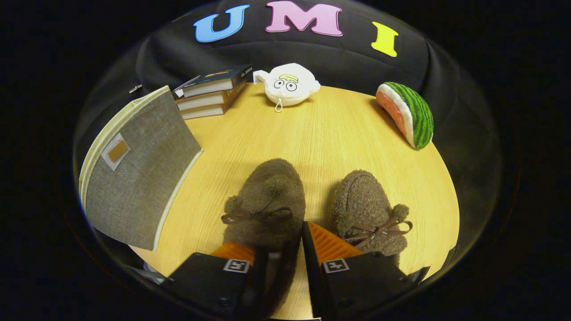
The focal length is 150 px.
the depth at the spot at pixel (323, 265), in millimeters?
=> 63 mm.
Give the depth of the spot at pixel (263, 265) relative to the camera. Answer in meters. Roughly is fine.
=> 0.08 m.
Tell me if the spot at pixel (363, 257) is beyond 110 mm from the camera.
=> No.
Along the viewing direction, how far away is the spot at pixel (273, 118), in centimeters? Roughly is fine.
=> 34 cm.
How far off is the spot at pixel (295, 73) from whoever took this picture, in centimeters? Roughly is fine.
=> 32 cm.
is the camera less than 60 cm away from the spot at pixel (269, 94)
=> Yes.
